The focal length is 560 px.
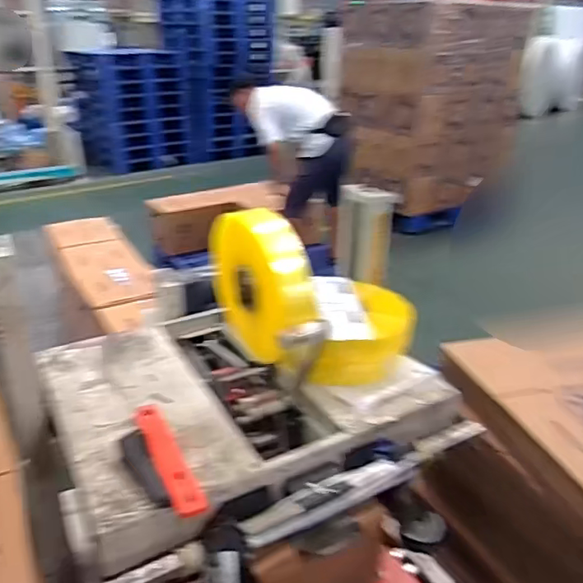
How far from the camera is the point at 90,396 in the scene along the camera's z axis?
106.8 centimetres

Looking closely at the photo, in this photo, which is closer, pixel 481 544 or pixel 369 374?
pixel 369 374

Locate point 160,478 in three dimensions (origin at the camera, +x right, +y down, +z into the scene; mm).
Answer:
(-200, 284, 854)

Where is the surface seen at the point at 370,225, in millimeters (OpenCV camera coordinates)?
(181, -152, 1291)

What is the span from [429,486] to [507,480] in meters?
0.314

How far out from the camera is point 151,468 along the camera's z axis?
0.872 meters

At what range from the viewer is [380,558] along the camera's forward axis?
1131 millimetres

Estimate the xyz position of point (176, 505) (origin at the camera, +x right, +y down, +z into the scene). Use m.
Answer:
(-0.166, 0.309, 0.814)

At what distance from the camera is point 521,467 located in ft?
4.394

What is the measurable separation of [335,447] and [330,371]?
0.322m

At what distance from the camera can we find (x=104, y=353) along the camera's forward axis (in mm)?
1202

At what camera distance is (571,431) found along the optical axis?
1314mm

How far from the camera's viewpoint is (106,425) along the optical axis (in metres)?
0.994

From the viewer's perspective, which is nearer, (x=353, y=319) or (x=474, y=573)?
(x=353, y=319)

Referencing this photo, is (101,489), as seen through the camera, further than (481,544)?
No

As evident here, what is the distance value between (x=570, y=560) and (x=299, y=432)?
2.332 ft

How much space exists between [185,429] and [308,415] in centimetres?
22.7

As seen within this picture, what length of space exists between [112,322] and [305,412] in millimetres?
796

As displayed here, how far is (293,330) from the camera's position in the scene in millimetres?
851

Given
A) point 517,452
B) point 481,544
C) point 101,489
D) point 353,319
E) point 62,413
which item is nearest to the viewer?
point 101,489

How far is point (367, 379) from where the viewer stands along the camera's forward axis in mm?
1223

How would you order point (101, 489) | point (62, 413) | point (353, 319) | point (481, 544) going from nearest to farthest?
point (101, 489) → point (62, 413) → point (353, 319) → point (481, 544)

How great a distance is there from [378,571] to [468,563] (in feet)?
1.881
